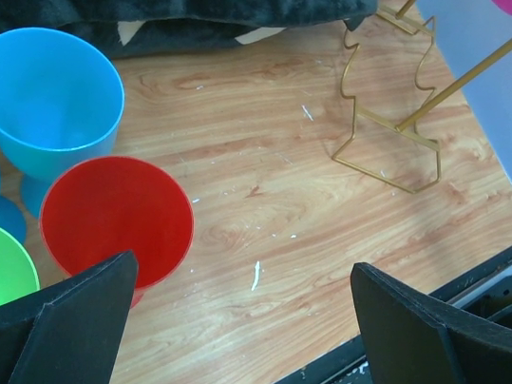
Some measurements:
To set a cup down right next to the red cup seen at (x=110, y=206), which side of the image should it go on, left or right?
Left

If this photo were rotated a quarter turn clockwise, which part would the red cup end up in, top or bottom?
Top

